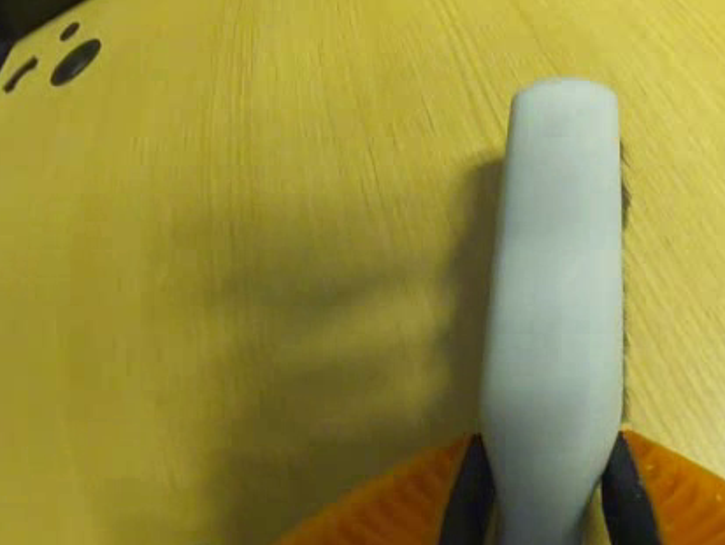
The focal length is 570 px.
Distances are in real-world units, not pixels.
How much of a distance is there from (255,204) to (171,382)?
0.317ft

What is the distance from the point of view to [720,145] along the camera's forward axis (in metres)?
0.183

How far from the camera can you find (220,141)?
0.276 meters

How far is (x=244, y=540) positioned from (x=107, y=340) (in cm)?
12.0

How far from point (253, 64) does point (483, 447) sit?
0.257 metres

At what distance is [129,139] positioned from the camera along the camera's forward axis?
1.000 feet

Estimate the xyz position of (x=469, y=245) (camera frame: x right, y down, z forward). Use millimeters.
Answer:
(40, -11, 207)

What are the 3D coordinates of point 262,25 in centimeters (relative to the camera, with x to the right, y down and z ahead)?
(-7.0, -16.4, 31.0)

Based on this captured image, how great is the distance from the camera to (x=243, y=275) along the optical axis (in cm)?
24.0

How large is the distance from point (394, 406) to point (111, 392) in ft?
0.449

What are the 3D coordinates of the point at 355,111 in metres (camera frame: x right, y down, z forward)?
(-0.006, -0.084, 0.253)

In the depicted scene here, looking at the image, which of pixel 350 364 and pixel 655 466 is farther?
pixel 350 364

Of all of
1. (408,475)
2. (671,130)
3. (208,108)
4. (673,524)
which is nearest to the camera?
(673,524)

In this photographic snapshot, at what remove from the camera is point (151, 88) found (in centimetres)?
32.0

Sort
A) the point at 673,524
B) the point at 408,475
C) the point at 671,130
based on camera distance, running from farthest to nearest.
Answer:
1. the point at 671,130
2. the point at 408,475
3. the point at 673,524

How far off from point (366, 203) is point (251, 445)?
0.120 m

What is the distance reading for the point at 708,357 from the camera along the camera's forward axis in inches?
6.18

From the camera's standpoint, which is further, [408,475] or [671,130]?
[671,130]

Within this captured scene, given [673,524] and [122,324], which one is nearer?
[673,524]

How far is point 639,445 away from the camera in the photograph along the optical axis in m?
0.124

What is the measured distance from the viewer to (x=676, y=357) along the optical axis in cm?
16.1

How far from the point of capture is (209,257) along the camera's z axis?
0.250m

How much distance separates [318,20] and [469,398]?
9.62 inches
